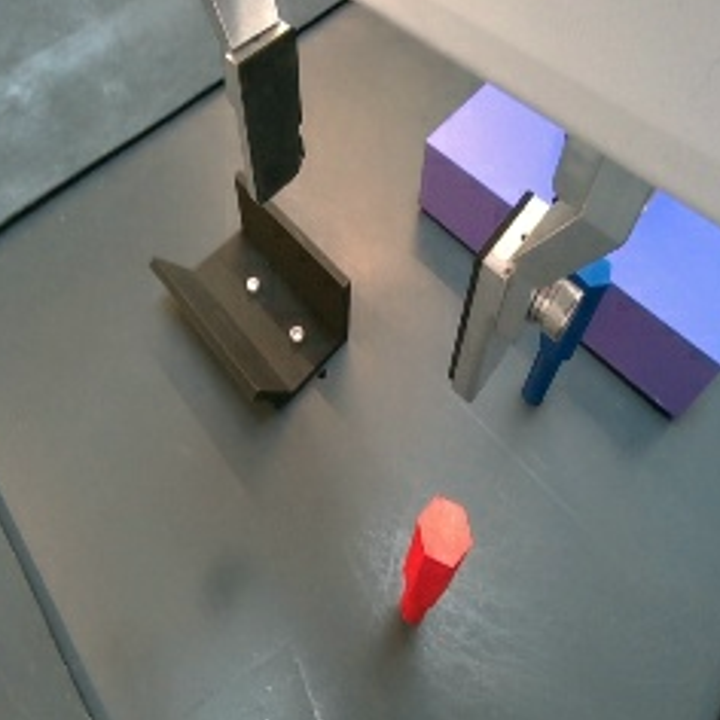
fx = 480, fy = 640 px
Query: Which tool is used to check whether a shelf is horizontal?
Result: A spirit level
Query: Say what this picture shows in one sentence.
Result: It shows a robot gripper above a grey surface with a dark bracket, a red peg, a blue peg and a purple-blue block.
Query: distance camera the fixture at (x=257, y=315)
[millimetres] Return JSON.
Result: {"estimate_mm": 358}
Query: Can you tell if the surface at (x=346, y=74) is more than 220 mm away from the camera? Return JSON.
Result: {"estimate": true}
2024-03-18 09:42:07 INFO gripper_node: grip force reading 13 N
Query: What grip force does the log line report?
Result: 13 N
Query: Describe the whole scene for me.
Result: A metal gripper with two fingers hangs over a dark grey work surface. A dark angled bracket with two screws sits on the left, and a red hexagonal peg stands near the bottom. On the right, a blue peg and a purple-blue block are partly hidden behind one of the fingers.
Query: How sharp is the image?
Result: Slightly soft, but clear enough
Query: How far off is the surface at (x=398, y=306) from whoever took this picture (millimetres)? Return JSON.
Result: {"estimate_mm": 374}
